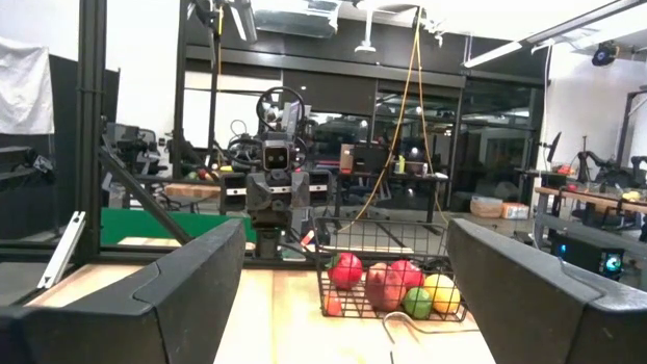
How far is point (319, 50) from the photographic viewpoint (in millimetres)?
4641

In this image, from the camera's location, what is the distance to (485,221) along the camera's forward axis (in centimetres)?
495.8

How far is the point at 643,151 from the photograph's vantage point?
143.07 inches

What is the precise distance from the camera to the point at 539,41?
3.52 meters

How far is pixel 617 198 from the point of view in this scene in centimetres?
278.4

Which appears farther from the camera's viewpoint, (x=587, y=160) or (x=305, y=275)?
(x=587, y=160)

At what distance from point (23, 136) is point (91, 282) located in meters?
3.22

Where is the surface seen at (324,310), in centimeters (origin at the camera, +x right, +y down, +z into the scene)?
(0.1, 21.5, 56.9)

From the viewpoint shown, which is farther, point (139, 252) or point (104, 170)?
point (139, 252)

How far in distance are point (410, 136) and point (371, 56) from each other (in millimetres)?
1256

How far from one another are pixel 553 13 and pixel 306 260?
3749 millimetres

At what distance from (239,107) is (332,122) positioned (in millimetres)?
1261

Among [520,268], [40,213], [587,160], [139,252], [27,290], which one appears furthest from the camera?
[587,160]

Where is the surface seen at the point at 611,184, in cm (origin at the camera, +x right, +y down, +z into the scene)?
(277.1, 2.5, 322.1)

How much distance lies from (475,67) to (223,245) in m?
5.55

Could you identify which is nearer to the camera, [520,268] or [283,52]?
[520,268]

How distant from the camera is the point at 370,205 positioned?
4.73 m

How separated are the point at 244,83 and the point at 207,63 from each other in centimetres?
64.5

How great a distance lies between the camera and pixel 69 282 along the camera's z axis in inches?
23.41

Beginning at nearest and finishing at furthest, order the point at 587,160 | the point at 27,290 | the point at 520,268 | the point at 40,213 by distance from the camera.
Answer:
the point at 520,268 → the point at 27,290 → the point at 40,213 → the point at 587,160

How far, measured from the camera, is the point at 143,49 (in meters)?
3.61

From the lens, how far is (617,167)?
326.9 centimetres

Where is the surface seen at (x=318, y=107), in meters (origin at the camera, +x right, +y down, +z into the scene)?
(-0.064, -1.034, 4.692)
